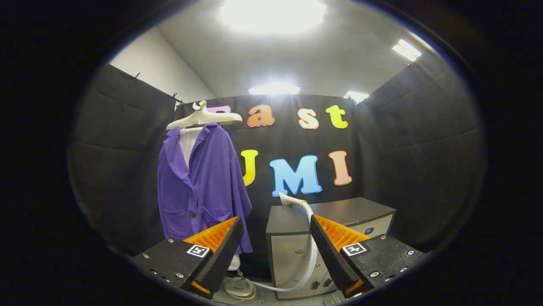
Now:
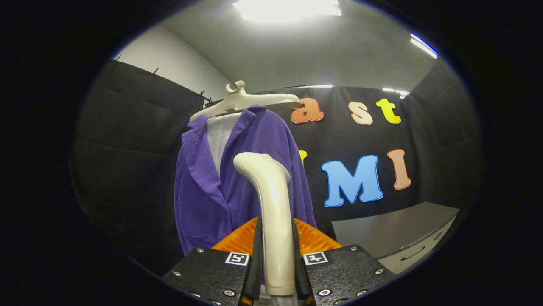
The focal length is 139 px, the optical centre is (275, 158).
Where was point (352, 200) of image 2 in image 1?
[294, 192]
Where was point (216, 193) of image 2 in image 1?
[187, 179]
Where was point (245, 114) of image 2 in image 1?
[204, 130]
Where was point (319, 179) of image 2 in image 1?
[267, 173]
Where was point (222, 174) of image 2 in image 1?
[190, 167]
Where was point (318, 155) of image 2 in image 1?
[267, 154]
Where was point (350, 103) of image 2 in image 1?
[300, 110]
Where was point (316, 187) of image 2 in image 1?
[264, 180]
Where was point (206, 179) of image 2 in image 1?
[180, 171]
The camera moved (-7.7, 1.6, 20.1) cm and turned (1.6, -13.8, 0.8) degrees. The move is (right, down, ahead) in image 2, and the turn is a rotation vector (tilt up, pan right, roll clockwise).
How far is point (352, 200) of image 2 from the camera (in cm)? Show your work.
In image 1: (294, 192)
Lens distortion: too large to triangulate
Depth ≈ 66.0 cm
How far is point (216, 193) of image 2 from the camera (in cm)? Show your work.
In image 1: (187, 179)
Lens distortion: too large to triangulate
Depth ≈ 25.9 cm
